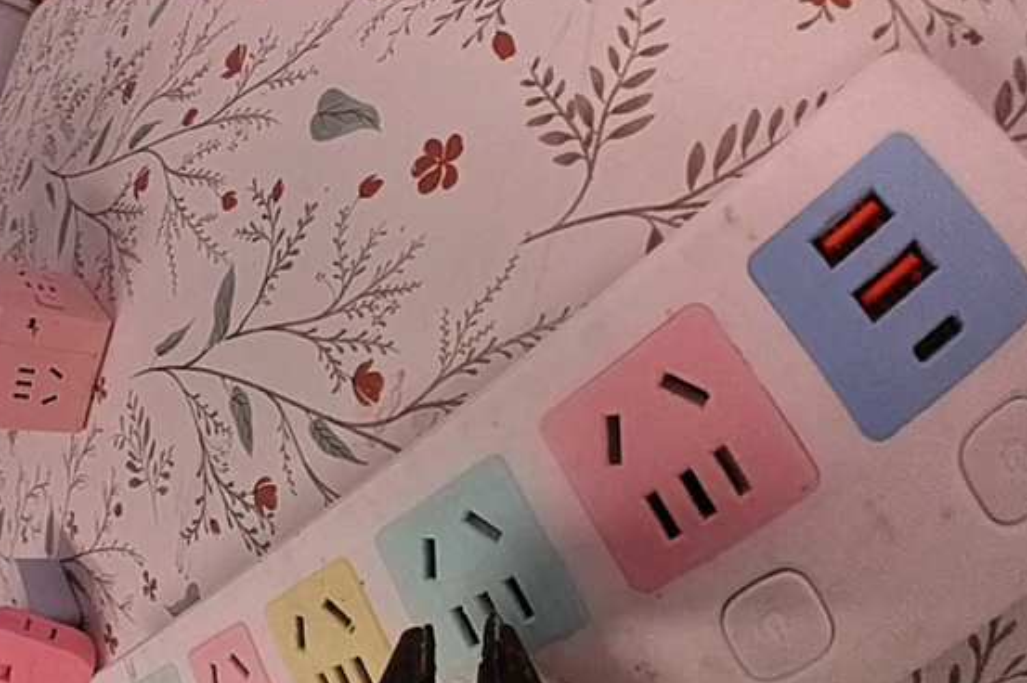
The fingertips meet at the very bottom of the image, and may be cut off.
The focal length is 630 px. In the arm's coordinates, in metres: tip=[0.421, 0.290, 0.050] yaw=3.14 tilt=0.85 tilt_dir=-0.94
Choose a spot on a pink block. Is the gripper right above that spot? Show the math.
Pink block: pixel (34, 657)
Going straight down, the gripper lands at: (561, 601)
Offset right in the picture ≈ -0.236 m
Offset up in the picture ≈ -0.064 m
Picture right, in the arm's axes = (cos(yaw), sin(yaw)) = (cos(3.14), sin(3.14)) = (-1.000, 0.002)
Picture up, in the arm's axes = (-sin(yaw), cos(yaw)) = (-0.002, -1.000)
Move = offset right × picture right + offset up × picture up = -0.236 × (-1.000, 0.002) + (-0.064) × (-0.002, -1.000) = (0.236, 0.064) m
Goal = tip + move = (0.421, 0.290) + (0.236, 0.064) = (0.657, 0.354) m
Distance to move = √(0.236² + 0.064²) = 0.245 m
Lined up (within 0.02 m)? 0.245 ≥ 0.02, so no
